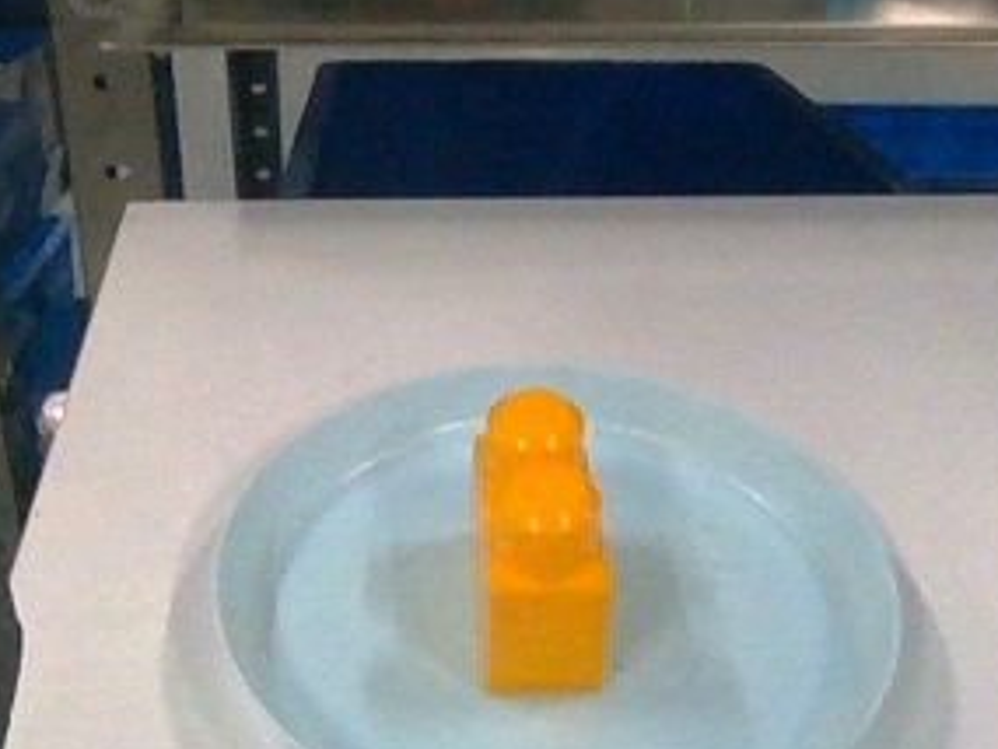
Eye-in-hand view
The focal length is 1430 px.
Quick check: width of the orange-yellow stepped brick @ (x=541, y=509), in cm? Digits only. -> 3
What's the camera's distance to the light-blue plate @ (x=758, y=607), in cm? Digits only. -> 39
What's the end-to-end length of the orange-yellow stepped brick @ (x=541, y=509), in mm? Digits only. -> 76
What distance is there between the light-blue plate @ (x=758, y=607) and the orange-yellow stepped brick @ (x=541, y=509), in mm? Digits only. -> 86
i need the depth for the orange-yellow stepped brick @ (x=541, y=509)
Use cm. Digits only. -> 34
